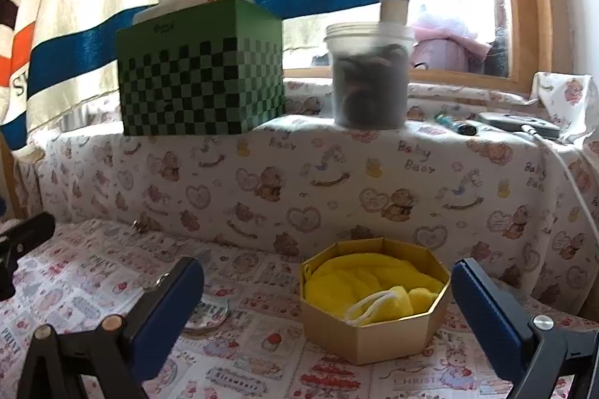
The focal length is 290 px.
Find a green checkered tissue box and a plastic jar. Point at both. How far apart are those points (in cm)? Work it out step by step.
Green checkered tissue box: pixel (201, 69), depth ≈ 24.8 cm
Plastic jar: pixel (369, 54), depth ≈ 25.7 cm
Offset across the image ≈ 15.9 cm
Depth offset = 25.7 - 24.8 = 0.9 cm
Straight-line distance = sqrt(offset across the image^2 + depth offset^2) = sqrt(15.9^2 + 0.9^2) = 15.9 cm
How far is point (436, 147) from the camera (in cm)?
25.1
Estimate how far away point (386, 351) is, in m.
0.174
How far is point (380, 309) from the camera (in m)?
0.170
